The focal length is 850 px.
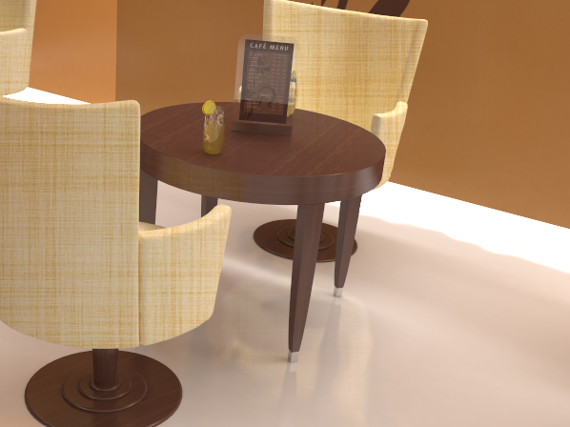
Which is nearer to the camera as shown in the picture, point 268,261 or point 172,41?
point 268,261

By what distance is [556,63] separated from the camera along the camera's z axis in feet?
12.8

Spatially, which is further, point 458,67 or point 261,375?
point 458,67

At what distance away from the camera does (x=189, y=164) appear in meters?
2.59

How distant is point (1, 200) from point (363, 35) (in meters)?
2.21

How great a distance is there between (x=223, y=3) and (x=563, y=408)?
2887 millimetres

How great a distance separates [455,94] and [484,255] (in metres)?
0.82

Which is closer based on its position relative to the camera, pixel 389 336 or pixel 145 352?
pixel 145 352

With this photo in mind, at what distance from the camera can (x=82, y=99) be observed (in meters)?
5.35

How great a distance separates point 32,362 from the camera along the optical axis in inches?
106

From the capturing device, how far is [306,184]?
2594mm

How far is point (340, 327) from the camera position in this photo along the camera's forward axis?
123 inches

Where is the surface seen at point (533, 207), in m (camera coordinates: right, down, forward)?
(1.20, -0.03, 4.12)

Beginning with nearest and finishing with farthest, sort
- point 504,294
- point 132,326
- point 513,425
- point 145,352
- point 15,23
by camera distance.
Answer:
1. point 132,326
2. point 513,425
3. point 145,352
4. point 504,294
5. point 15,23

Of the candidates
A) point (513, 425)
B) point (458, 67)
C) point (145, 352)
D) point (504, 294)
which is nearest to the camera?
point (513, 425)

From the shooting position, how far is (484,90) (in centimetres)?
408

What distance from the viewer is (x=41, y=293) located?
6.86 ft

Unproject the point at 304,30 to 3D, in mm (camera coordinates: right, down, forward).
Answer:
(87, -819, 3851)

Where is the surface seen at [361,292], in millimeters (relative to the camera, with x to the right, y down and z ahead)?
(311, 320, 3422)

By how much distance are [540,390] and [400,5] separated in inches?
82.8

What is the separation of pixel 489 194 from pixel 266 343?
1740mm

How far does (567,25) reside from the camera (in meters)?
3.83

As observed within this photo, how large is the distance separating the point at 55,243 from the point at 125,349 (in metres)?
0.90
